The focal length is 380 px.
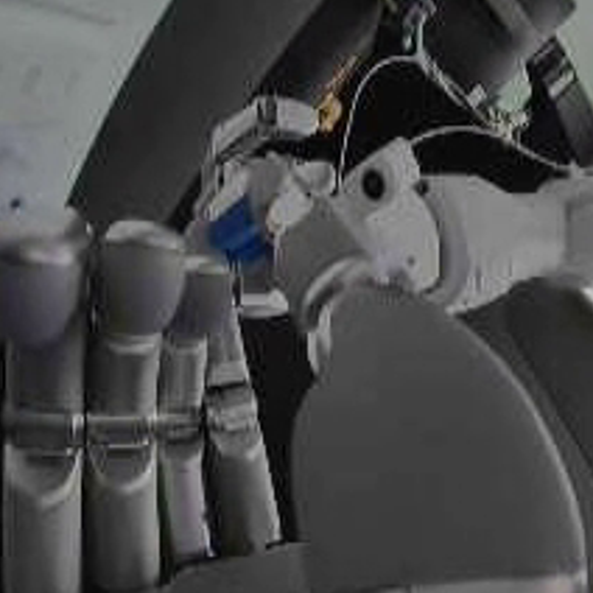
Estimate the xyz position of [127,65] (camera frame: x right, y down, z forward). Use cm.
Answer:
(-13.2, -15.0, 26.4)

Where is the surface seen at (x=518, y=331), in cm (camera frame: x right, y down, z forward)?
(144.9, 15.9, 221.6)

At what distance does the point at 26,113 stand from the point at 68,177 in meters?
0.115

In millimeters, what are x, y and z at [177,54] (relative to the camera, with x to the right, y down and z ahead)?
(-113, -191, 330)

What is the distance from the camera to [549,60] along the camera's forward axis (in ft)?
8.055

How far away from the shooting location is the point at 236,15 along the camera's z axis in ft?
1.238

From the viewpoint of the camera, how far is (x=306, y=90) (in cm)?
134.1

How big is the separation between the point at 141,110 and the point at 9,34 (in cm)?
21.6

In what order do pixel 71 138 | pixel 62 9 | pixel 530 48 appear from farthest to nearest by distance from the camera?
pixel 530 48 → pixel 71 138 → pixel 62 9

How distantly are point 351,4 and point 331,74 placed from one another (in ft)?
0.775

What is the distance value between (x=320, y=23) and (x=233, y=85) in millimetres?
892

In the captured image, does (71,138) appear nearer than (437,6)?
Yes

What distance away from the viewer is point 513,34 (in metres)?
0.960

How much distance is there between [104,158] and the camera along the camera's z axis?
0.338m

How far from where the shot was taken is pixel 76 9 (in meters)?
0.168

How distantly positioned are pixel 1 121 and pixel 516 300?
275.7 cm

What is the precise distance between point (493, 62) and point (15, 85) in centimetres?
128.5

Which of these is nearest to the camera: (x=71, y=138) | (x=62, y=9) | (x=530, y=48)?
(x=62, y=9)

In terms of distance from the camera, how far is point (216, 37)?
0.375 metres

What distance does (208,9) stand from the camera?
12.43 inches

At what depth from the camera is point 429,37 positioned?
1.140m
